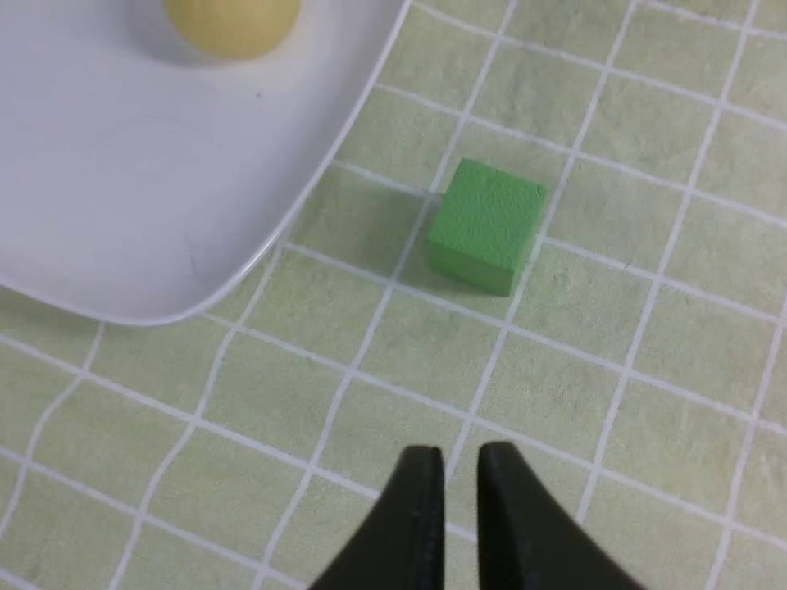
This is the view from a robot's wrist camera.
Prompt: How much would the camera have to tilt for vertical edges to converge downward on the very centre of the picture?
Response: Around 18°.

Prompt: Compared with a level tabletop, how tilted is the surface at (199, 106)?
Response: Around 2°.

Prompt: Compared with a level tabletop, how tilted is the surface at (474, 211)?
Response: Around 2°.

